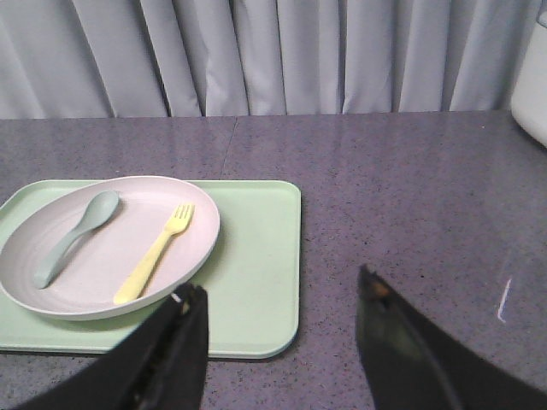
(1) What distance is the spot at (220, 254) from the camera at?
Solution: 458 mm
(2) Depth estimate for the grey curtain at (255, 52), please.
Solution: 712 mm
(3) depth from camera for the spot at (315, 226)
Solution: 494 mm
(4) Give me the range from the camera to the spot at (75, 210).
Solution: 518 mm
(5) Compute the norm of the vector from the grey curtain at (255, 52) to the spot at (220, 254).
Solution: 398 mm
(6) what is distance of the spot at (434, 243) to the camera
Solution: 463 mm
